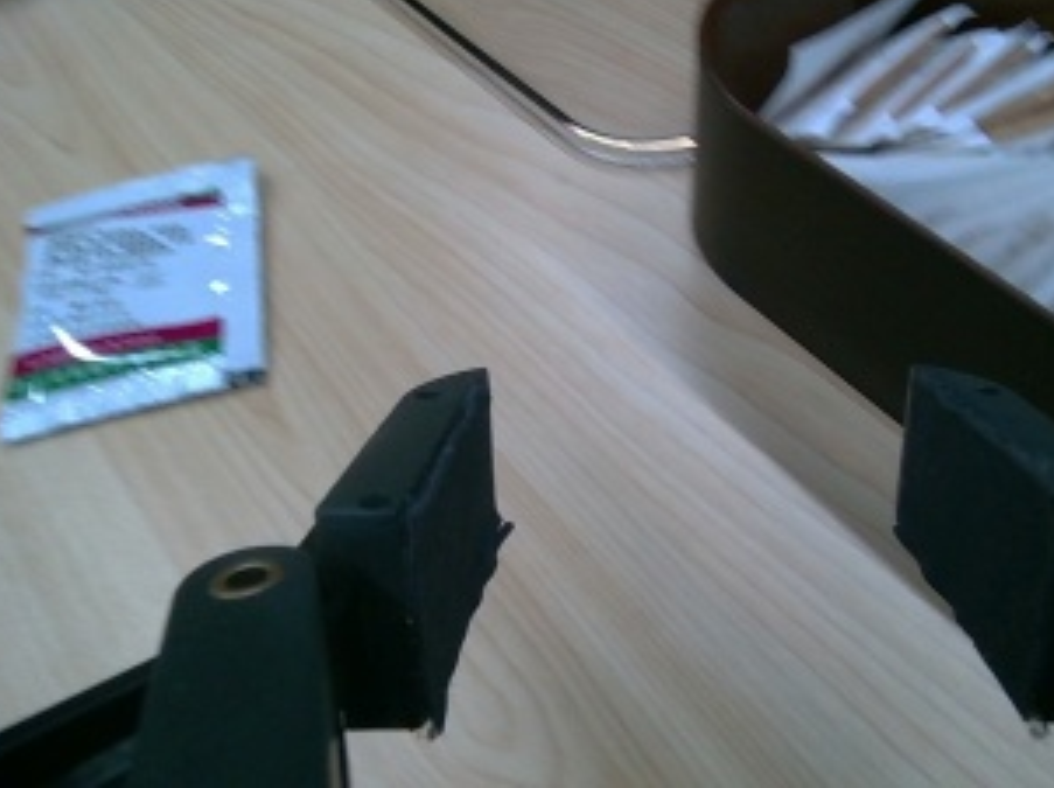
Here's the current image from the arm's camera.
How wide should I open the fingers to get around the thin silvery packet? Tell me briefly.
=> Just about 7.1 centimeters.
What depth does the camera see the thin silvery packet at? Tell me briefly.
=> 21.5 centimeters.
